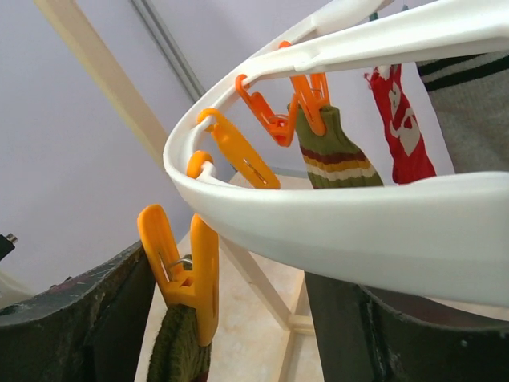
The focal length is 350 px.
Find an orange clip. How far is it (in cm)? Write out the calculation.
Pixel: (188, 286)
Endpoints: (157, 283), (218, 261)
Apparent size = √((218 − 157)² + (283 − 261)²) = 65 px
Actual size ≈ 2.4 cm
Distance from the camera = focal length × actual size / apparent size = 350 × 2.4 / 65 = 12.9 cm
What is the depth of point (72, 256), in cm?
71.4
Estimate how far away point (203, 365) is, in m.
0.134
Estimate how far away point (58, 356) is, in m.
0.065
